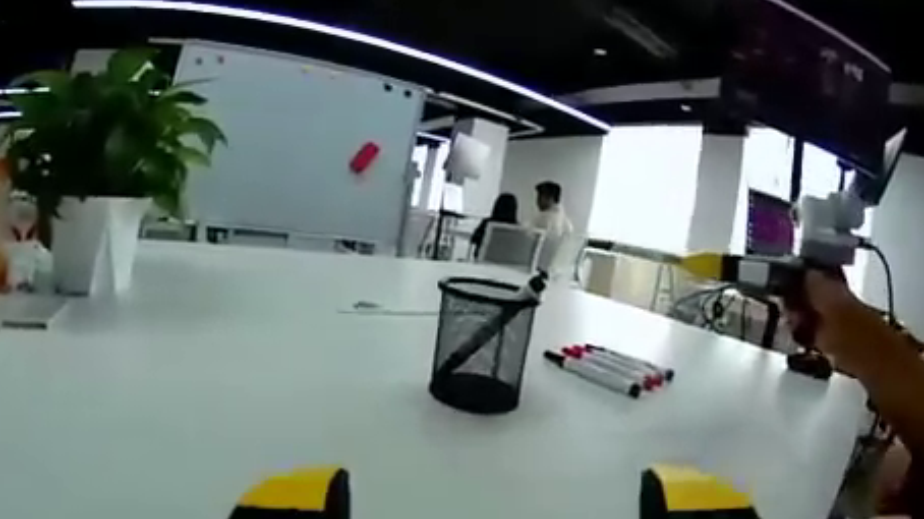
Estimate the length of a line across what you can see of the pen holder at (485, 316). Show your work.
Actual size ≈ 7.4 cm
Opposite edges: (436, 341), (525, 350)
Size in pixels = √((525 - 436)² + (350 - 341)²) = 89 px
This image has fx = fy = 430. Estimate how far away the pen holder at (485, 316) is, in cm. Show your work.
Depth = focal length · actual size / size in pixels = 430 · 7.4 / 89 = 35.8 cm
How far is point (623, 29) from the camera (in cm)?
320.7
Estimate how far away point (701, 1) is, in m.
2.42
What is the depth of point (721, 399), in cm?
44.9
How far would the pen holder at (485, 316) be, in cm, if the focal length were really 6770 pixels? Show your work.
Depth = focal length · actual size / size in pixels = 6770 · 7.4 / 89 = 562.9 cm
